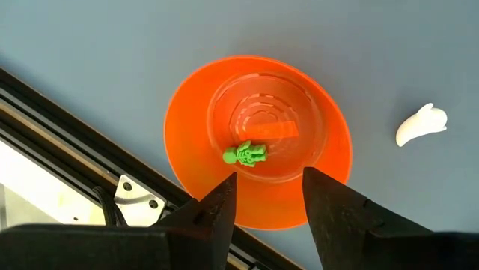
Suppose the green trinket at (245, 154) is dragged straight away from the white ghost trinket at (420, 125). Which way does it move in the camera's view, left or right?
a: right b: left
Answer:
b
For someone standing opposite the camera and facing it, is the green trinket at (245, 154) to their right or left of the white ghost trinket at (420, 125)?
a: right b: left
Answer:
a
